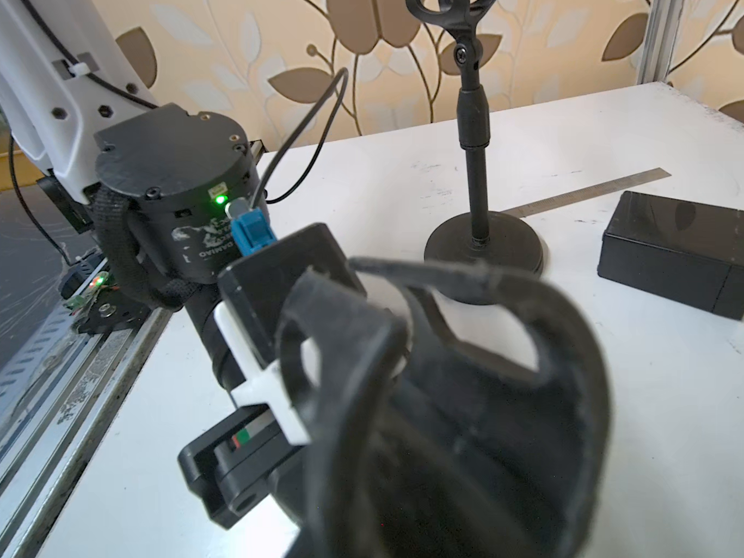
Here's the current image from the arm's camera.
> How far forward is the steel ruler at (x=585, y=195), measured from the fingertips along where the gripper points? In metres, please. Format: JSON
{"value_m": 0.328}
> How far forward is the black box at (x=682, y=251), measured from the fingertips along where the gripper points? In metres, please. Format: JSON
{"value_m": 0.175}
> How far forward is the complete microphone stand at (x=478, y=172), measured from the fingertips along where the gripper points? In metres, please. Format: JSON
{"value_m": 0.238}
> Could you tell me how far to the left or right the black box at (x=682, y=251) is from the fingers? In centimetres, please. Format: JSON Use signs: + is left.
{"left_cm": -19.8}
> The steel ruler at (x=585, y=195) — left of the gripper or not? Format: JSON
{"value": false}
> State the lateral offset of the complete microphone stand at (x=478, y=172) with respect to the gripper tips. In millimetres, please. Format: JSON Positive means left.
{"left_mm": -55}
